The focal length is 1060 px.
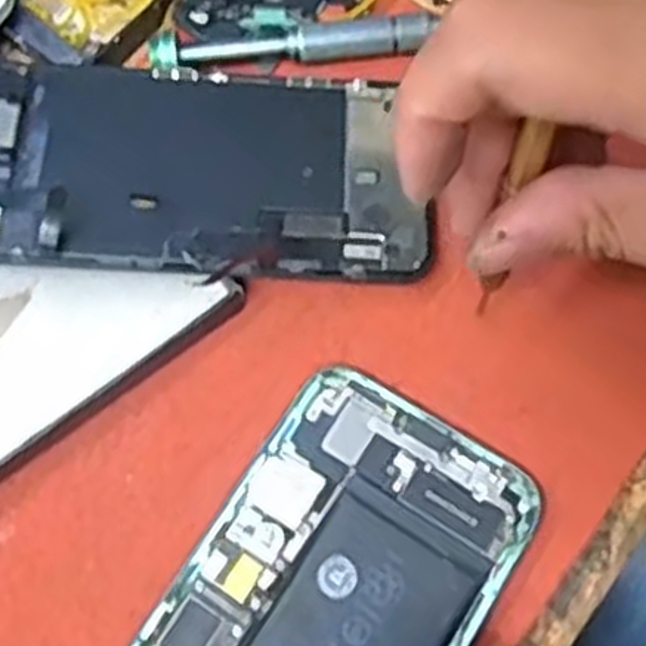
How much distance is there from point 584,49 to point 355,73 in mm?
156

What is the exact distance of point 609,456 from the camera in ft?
0.996

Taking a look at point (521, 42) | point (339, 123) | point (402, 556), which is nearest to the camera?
point (521, 42)

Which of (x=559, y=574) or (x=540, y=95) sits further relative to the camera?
(x=559, y=574)

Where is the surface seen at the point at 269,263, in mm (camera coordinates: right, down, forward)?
(-16, -17, 309)

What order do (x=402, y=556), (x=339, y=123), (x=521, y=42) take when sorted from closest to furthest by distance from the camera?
(x=521, y=42), (x=402, y=556), (x=339, y=123)

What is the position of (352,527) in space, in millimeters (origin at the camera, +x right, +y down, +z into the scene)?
(8, 55, 294)

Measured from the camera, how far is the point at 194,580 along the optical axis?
29.1 centimetres

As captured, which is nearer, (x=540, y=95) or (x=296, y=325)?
(x=540, y=95)

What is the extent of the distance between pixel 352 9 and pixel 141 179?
96mm

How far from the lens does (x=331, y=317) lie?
317 millimetres

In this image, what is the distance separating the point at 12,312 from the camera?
0.323 m

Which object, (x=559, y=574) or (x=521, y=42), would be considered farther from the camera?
(x=559, y=574)

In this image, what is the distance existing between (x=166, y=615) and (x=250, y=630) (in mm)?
23

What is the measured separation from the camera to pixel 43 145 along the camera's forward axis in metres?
0.317

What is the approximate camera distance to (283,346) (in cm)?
31.7

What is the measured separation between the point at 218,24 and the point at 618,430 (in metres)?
0.179

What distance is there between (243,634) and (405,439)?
68mm

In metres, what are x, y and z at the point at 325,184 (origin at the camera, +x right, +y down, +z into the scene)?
(0.001, -0.042, 0.320)

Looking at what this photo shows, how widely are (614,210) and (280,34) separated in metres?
0.152

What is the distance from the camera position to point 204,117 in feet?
1.080

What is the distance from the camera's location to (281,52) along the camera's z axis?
1.117ft

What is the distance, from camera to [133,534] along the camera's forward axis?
0.303 meters
